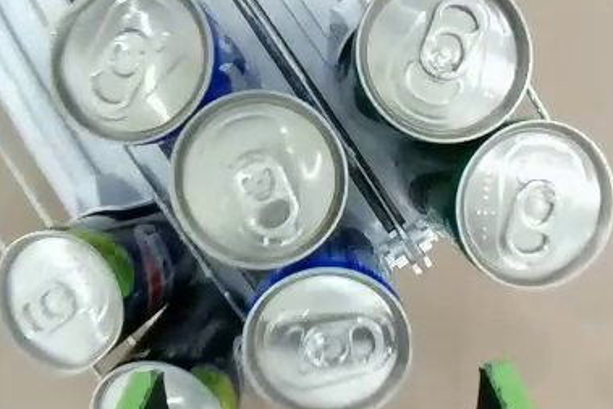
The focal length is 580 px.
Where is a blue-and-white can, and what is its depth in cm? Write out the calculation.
Pixel: (327, 337)
Opposite edges: (253, 387), (396, 295)
Apparent size = √((396 - 253)² + (387 - 295)²) = 170 px
True size ≈ 5.3 cm
Distance = focal length · true size / apparent size = 580 · 5.3 / 170 = 18.1 cm
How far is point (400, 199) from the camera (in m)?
0.305
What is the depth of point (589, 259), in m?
0.171
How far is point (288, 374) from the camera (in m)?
0.174
